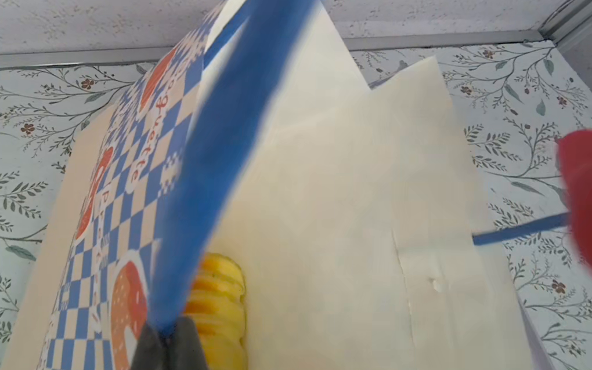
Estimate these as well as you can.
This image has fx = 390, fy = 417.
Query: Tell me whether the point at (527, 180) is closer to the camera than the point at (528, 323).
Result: no
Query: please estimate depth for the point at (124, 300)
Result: 4.5 in
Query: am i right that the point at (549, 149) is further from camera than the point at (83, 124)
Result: yes
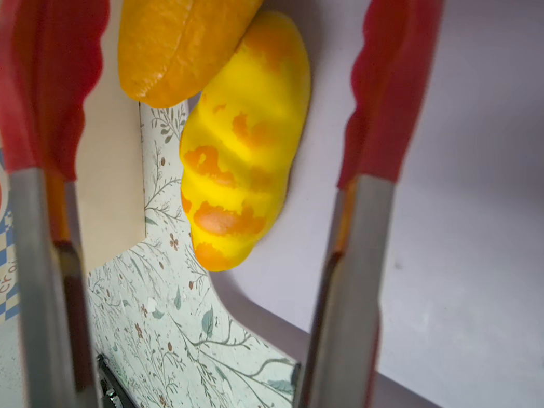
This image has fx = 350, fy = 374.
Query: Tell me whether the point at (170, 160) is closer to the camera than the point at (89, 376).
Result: no
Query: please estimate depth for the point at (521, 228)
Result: 4.8 in
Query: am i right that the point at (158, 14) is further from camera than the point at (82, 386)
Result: yes
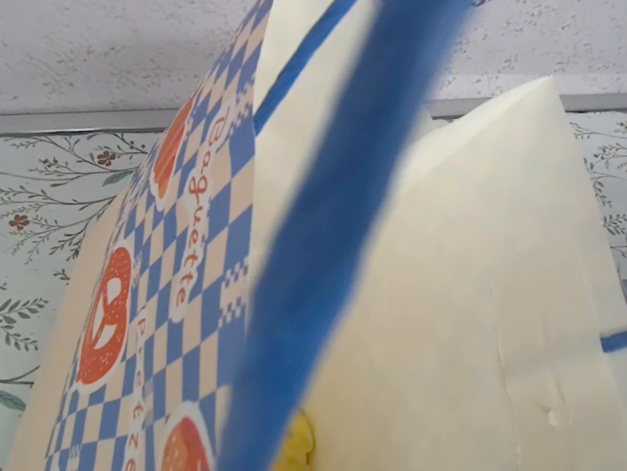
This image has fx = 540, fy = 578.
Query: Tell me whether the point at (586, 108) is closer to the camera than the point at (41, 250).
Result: no
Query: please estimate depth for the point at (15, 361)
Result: 14.7 in
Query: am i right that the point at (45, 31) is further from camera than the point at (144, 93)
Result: no
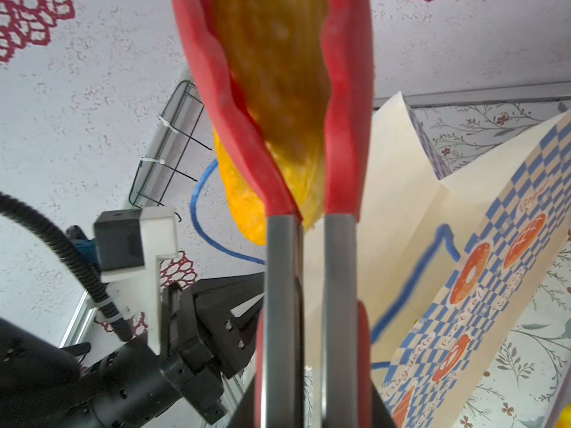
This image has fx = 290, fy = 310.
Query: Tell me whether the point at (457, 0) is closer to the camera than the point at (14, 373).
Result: no
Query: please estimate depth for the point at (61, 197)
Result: 21.5 in
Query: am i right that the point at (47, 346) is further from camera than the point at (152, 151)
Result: no
